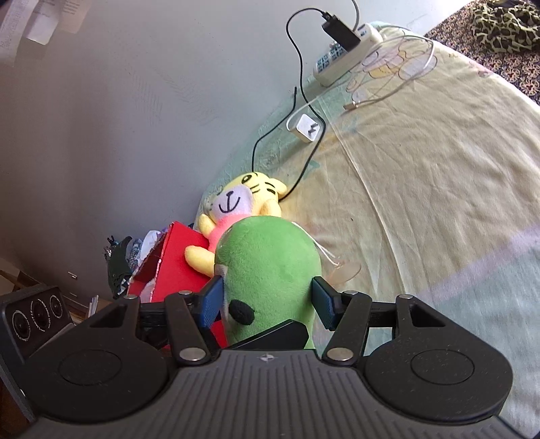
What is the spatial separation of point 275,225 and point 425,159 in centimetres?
17.0

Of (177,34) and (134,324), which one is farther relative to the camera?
(177,34)

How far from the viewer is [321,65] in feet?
1.449

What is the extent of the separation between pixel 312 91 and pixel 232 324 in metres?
0.517

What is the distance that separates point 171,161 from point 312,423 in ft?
2.730

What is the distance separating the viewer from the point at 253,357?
0.184ft

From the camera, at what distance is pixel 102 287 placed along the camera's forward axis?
155.7 centimetres

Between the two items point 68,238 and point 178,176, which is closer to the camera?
point 178,176

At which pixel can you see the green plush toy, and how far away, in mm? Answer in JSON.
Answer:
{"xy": [270, 263], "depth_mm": 128}

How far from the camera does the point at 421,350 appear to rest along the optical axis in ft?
0.171

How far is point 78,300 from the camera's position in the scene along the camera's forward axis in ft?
6.229

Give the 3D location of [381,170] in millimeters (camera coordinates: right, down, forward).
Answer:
(122, -53, 248)

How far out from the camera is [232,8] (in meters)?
0.428

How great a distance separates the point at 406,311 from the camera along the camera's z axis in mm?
73

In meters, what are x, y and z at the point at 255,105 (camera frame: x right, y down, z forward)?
(-0.035, -0.306, 0.632)

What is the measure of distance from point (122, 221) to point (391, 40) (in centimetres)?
114.8

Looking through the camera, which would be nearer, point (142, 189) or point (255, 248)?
point (255, 248)

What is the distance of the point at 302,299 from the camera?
12.5 cm
